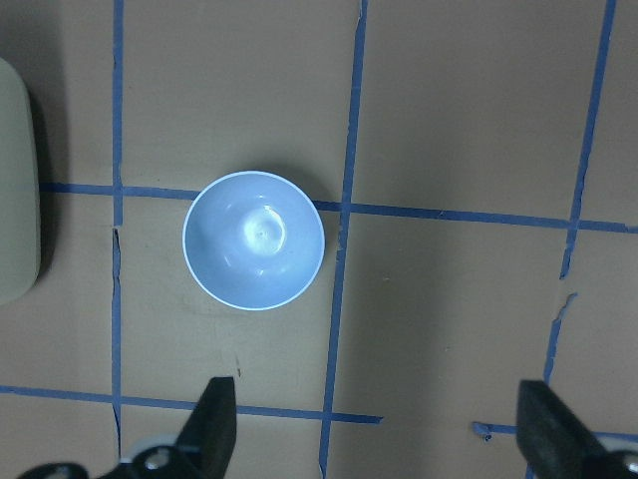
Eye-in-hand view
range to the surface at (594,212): 47.8 cm
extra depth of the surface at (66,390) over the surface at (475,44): 7.4 cm
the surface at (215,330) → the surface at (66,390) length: 18.9 cm
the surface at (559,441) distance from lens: 11.7 cm
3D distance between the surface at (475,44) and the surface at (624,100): 16.0 cm
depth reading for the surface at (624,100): 45.8 cm
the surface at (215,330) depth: 51.1 cm
